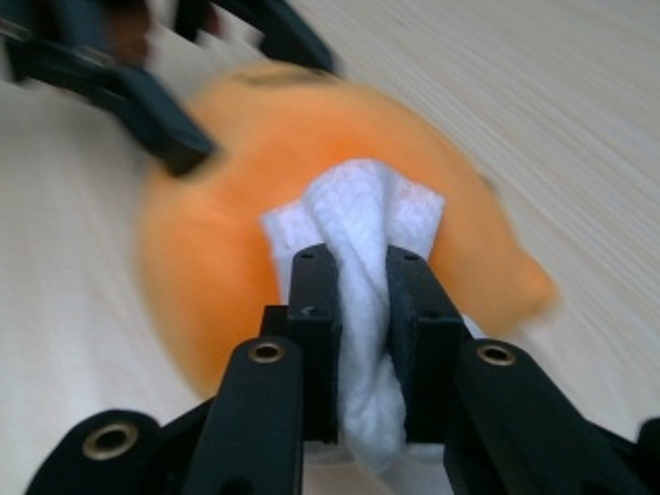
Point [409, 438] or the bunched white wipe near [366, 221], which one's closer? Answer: point [409, 438]
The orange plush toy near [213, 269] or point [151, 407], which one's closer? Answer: orange plush toy near [213, 269]
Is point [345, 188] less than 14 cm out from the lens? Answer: Yep.
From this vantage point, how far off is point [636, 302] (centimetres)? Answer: 21.0
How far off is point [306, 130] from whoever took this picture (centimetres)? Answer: 12.1
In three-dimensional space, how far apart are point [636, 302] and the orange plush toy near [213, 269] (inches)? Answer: 7.9
